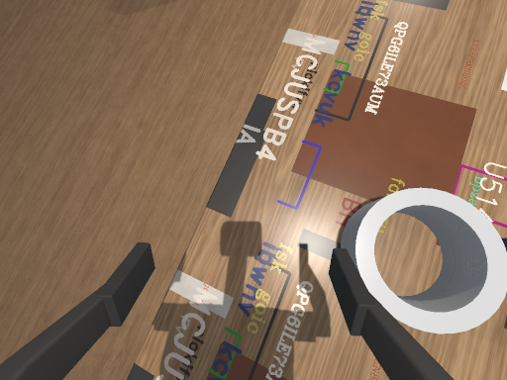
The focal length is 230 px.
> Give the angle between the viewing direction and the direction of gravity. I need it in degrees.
About 14°.
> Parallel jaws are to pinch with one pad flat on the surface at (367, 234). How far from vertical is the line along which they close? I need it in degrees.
About 0°.
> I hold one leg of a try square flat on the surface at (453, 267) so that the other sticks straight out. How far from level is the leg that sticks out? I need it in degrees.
About 0°.
